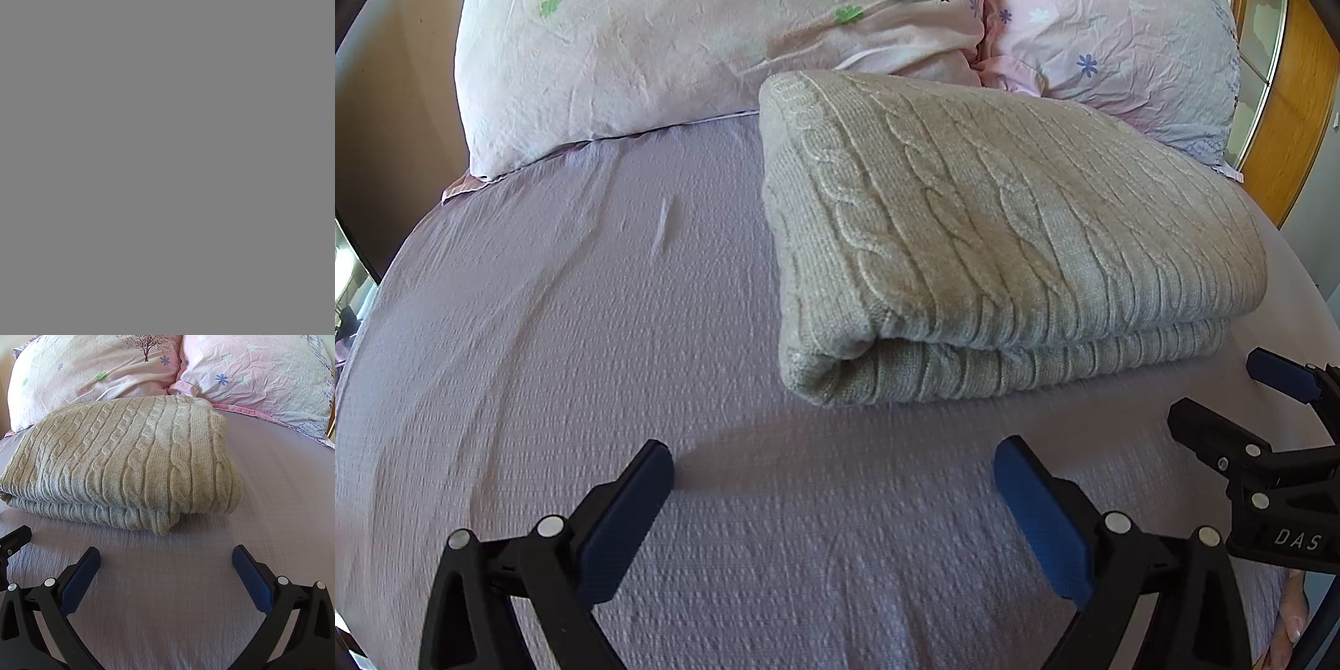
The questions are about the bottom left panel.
How far off is the knitted sweater seen at 121,459 from whoever took this picture? (in centimeters) No need to be exact.
9
I need to know which of the spot at pixel 87,381 and the spot at pixel 137,588 is farther from the camera.
spot at pixel 87,381
What distance is the spot at pixel 64,565 from the camera at? (in centimeters) No need to be exact.
10
In this picture, how far from the camera is the spot at pixel 121,606? (in centimeters) No need to be exact.
9
How far away does the spot at pixel 285,567 sit from the point where this was shot? (in centimeters) No need to be exact.
10
Report the depth value at the spot at pixel 128,585. (in centimeters) No need to be exact.
10
How much distance separates the camera from the spot at pixel 232,449? (in centimeters) No need to be exact.
19
